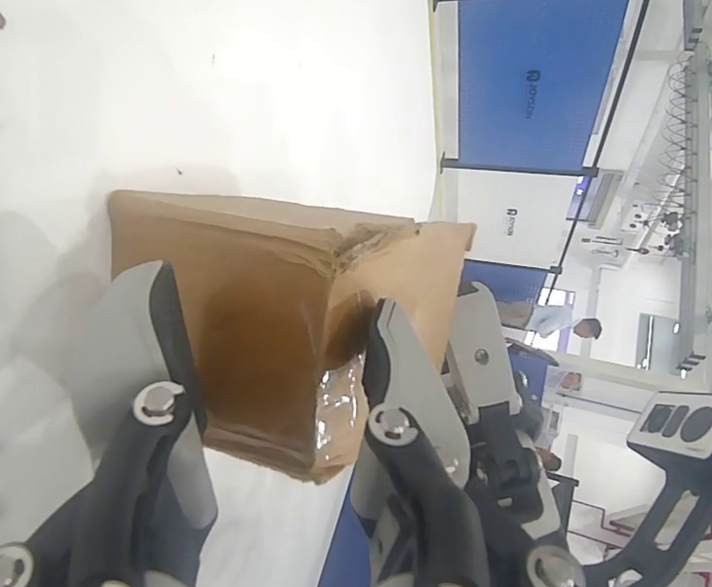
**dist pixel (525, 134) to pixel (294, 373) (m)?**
3.78 m

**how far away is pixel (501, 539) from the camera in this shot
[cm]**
8 cm

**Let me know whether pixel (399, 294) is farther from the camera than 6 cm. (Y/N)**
Y

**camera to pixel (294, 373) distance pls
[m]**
0.12 m

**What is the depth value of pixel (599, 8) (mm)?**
2707 mm

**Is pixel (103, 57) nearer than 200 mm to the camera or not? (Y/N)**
Y

